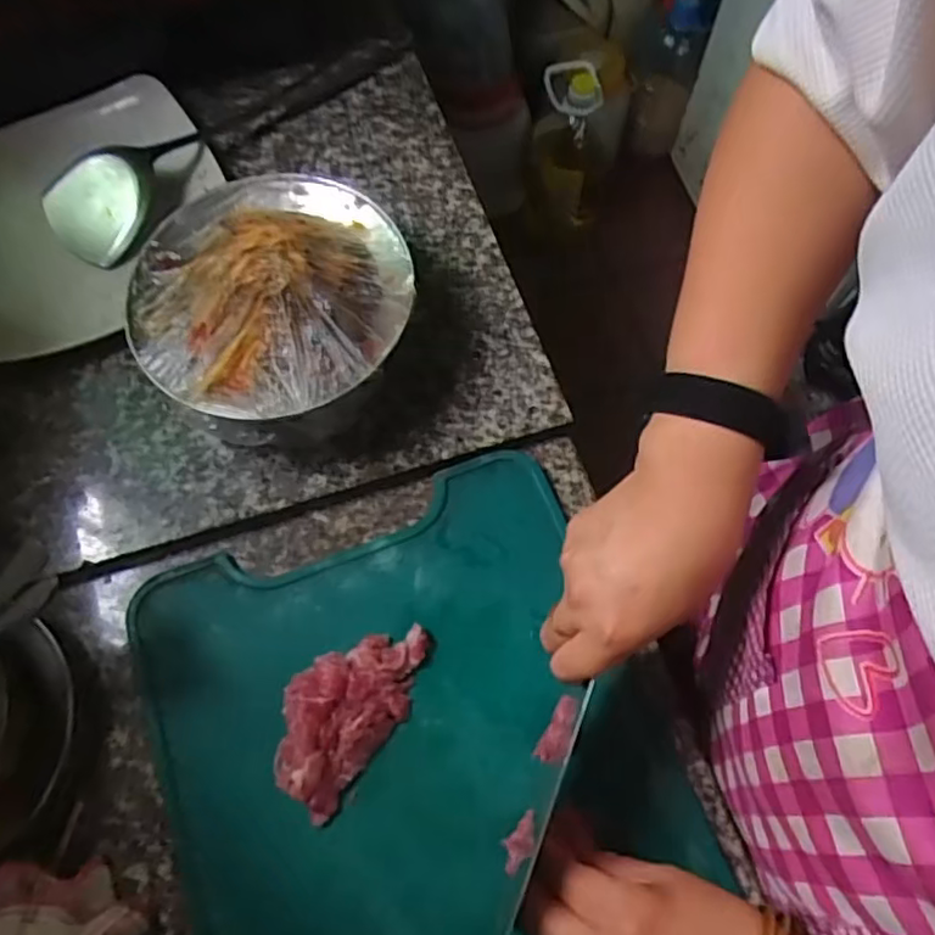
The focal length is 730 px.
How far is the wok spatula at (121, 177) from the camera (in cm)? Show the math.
Opposite edges: (86, 263), (393, 39)
Real size ~ 32.6 cm
Size in the image = sqrt((393 - 86)**2 + (263 - 39)**2) = 380 px
Distance = focal length * real size / size in the image = 730 * 32.6 / 380 = 62.6 cm
